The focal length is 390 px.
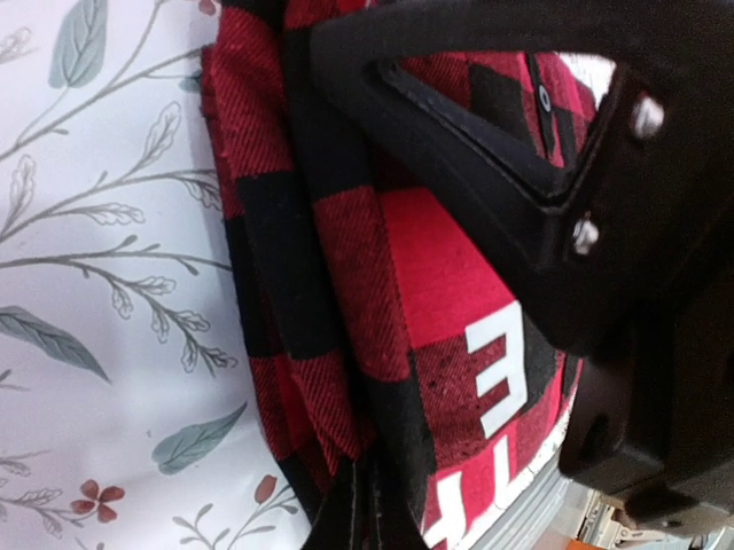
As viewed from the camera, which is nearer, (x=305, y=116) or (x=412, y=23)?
(x=412, y=23)

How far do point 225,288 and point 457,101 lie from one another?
0.267 feet

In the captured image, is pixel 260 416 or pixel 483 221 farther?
pixel 260 416

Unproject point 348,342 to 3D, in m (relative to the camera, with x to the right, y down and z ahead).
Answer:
(-0.003, 0.016, 0.088)

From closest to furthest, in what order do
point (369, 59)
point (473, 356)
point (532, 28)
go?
point (532, 28), point (369, 59), point (473, 356)

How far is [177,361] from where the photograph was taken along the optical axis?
9.1 centimetres

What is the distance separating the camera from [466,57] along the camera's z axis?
0.101 meters

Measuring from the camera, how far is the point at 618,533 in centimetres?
94.0

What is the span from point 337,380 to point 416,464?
0.029 meters

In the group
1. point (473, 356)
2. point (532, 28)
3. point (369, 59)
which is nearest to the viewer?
point (532, 28)

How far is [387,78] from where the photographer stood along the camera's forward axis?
0.237 ft

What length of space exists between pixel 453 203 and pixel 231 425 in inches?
3.37

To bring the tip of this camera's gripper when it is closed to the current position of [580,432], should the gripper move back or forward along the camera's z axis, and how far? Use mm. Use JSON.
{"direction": "back", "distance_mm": 40}

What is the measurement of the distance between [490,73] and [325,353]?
0.097m

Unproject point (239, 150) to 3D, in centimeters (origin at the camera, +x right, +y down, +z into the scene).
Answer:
(-2.6, -2.5, 7.7)

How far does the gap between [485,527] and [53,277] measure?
0.311 m

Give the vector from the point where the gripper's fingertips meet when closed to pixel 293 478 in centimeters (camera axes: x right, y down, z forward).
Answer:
(-2.3, 1.4, 1.7)

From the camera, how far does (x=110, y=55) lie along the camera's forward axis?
0.229 feet

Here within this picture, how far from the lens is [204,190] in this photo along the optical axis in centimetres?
9.2

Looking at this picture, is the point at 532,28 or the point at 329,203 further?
the point at 329,203

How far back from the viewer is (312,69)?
0.074 metres

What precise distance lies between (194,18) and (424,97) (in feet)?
0.215

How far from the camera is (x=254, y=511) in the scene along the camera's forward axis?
10.9 cm

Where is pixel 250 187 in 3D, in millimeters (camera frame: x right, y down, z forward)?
(-24, -17, 78)

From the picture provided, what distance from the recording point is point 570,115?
7.18 inches

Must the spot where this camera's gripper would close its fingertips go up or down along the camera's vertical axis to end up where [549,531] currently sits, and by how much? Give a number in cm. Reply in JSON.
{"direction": "down", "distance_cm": 31.8}

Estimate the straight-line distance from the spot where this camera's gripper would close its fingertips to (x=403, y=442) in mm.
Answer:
18
